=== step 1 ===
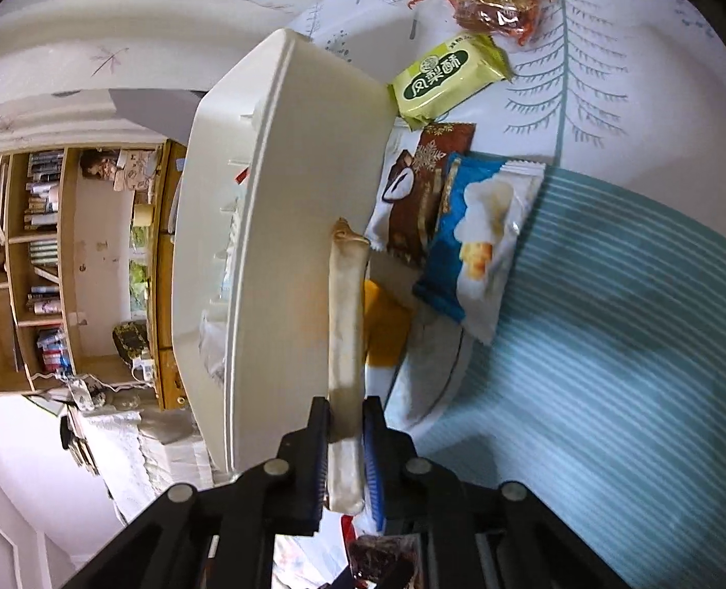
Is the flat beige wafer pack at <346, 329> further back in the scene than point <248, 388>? no
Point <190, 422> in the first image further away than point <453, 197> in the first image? yes
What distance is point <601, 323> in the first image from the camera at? about 3.9 inches
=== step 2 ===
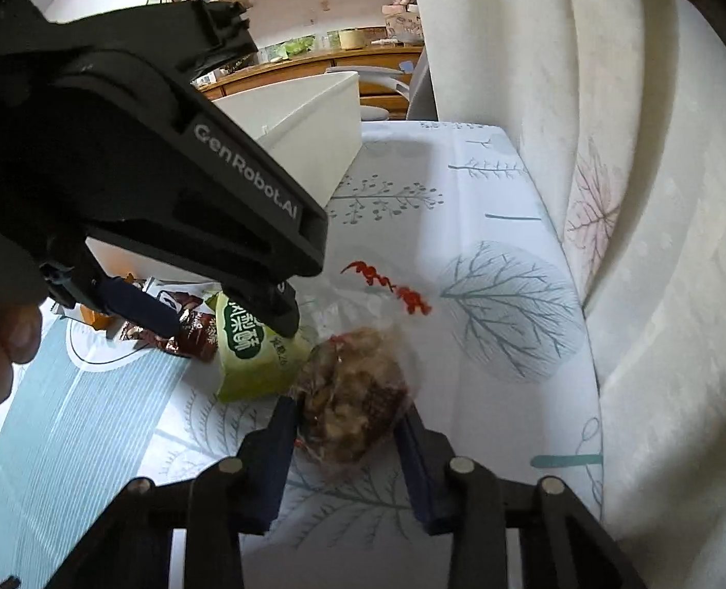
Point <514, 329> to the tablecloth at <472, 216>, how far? about 4.1 inches
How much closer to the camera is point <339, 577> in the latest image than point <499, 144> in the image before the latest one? 1.7 inches
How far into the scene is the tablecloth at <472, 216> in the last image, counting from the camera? about 8.9 inches
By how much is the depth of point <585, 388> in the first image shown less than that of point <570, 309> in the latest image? 2.3 inches
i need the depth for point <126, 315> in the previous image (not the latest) about 55.3 inches
